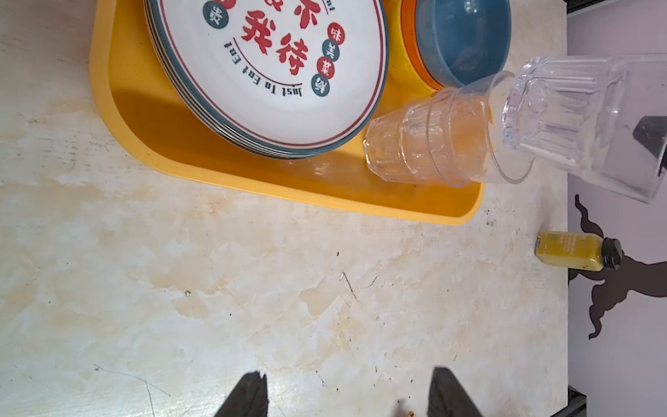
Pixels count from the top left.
pixel (x=257, y=282) distance from lens - 31.4 cm.
larger camera distance pixel (x=464, y=135) or pixel (x=88, y=110) - Pixel (x=464, y=135).
camera proximity pixel (x=451, y=261) vs pixel (x=128, y=181) - Pixel (x=128, y=181).
distance from pixel (x=186, y=78) to pixel (x=451, y=261) - 36.8 cm.
viewer distance to pixel (x=25, y=134) - 22.2 cm.
